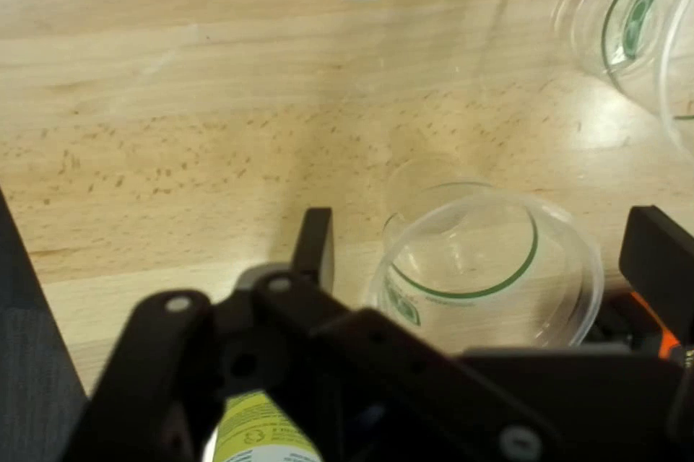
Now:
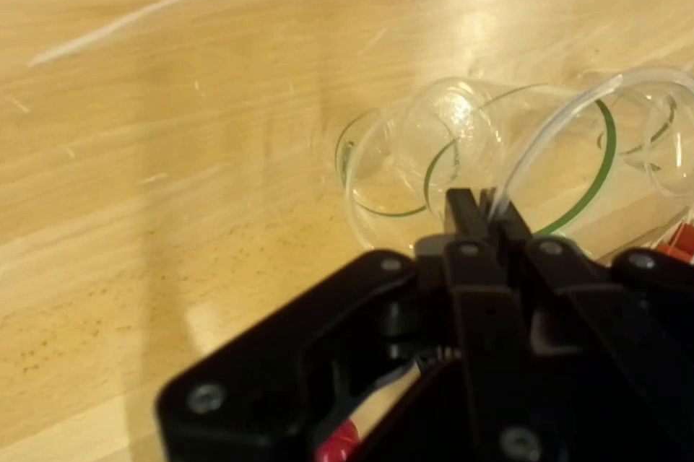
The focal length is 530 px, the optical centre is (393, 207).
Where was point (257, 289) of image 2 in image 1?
[431, 181]
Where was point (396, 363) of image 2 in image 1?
on the gripper
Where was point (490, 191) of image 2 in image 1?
moved
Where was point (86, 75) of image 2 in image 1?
out of view
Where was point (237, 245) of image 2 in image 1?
[426, 117]
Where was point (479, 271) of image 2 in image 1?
on the gripper
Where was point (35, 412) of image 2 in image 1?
[151, 245]
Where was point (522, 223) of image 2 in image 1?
on the gripper
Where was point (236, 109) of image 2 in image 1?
out of view
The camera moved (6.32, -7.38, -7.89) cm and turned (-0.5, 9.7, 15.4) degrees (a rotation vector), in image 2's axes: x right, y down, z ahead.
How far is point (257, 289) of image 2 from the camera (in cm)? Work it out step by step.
In image 1: (431, 181)
Lens distortion: small
With the camera's turn undone = (431, 181) rotated by (0.5, -9.7, -15.4) degrees = (333, 179)
Parallax in y = 179 − 289 = -110 px
Pixels from centre = 179 − 207 = -28 px
Depth = (focal length × move down − pixels from centre × move ahead) / parallax = (530 × (-7.38) − (-28) × (-7.89)) / (-110) = (-3911.4 − 220.92) / (-110) = -4132.32 / (-110) = 37.6 cm
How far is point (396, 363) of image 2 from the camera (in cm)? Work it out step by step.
In image 1: it moves with the camera, so can't triangulate
Estimated depth ≈ 12.3 cm
